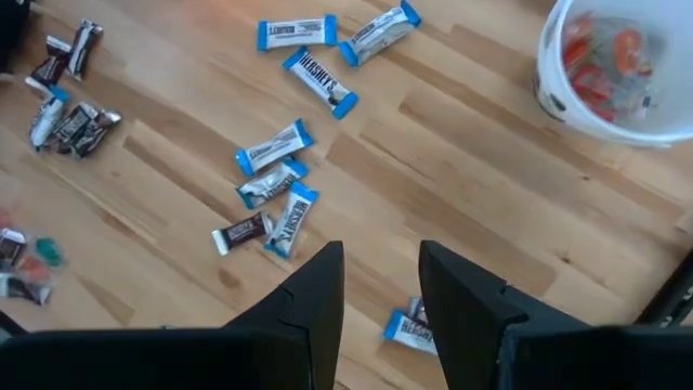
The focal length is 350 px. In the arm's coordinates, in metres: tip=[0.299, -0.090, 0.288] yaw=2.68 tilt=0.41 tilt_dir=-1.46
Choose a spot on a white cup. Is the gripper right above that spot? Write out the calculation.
White cup: pixel (617, 70)
Where the gripper would land: (424, 206)
Gap right in the picture ≈ 0.176 m
Gap up in the picture ≈ 0.129 m
Picture right, in the arm's axes = (cos(yaw), sin(yaw)) = (cos(2.68), sin(2.68)) = (-0.895, 0.445)
Picture up, in the arm's axes = (-sin(yaw), cos(yaw)) = (-0.445, -0.895)
Move = gap right * picture right + gap up * picture up = 0.176 * (-0.895, 0.445) + 0.129 * (-0.445, -0.895) = (-0.215, -0.037) m
Goal = tip + move = (0.299, -0.090) + (-0.215, -0.037) = (0.084, -0.127) m
Distance to move = sqrt((-0.215)^2 + (-0.037)^2) = 0.218 m
Lined up (within 0.02 m)? 0.218 >= 0.02, so no
